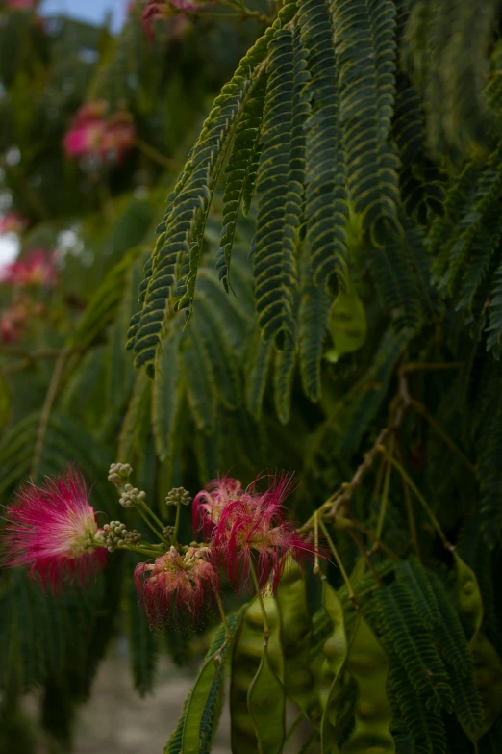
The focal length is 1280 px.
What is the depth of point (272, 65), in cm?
48.4
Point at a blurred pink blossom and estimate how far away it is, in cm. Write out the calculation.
Position in the image: (177, 585)
Opposite edges: (143, 607), (213, 561)
Size in the image = √((213 − 143)² + (607 − 561)²) = 84 px
True size ≈ 2.9 cm
Distance = focal length × true size ÷ size in the image = 1280 × 2.9 ÷ 84 = 44.2 cm
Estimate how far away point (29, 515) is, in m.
0.48
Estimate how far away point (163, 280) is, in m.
0.45
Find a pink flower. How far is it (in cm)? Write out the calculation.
Position in the image: (258, 534)
Opposite edges: (245, 589), (273, 476)
Size in the image = √((273 − 245)² + (589 − 476)²) = 116 px
True size ≈ 4.2 cm
Distance = focal length × true size ÷ size in the image = 1280 × 4.2 ÷ 116 = 46.3 cm
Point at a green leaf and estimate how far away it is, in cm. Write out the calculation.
Position in the image: (277, 196)
Opposite edges: (274, 338), (283, 29)
Size in the image = √((283 − 274)² + (338 − 29)²) = 309 px
True size ≈ 11.3 cm
Distance = focal length × true size ÷ size in the image = 1280 × 11.3 ÷ 309 = 46.8 cm
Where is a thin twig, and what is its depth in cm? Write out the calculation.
Position in the image: (47, 410)
Opposite edges: (31, 475), (63, 349)
Size in the image = √((63 − 31)² + (475 − 349)²) = 130 px
True size ≈ 7.7 cm
Distance = focal length × true size ÷ size in the image = 1280 × 7.7 ÷ 130 = 75.8 cm
